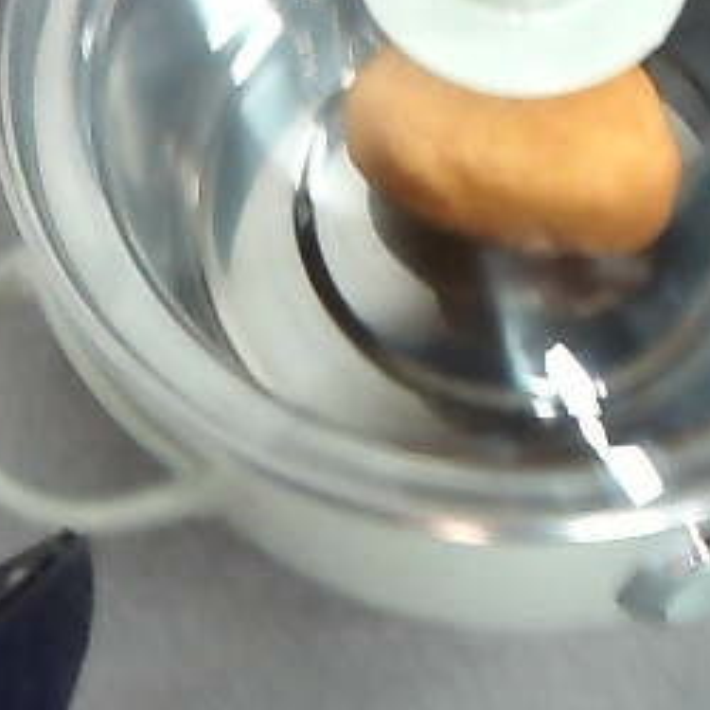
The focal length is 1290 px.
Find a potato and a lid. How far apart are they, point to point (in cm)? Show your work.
Potato: pixel (518, 157), depth ≈ 31.2 cm
Lid: pixel (529, 92), depth ≈ 26.7 cm
Offset across the image ≈ 0.9 cm
Depth offset = 31.2 - 26.7 = 4.5 cm
Total distance = sqrt(offset across the image^2 + depth offset^2) = sqrt(0.9^2 + 4.5^2) = 4.6 cm
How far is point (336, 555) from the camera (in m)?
0.298
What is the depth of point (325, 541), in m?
0.290
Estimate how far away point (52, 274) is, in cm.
27.5
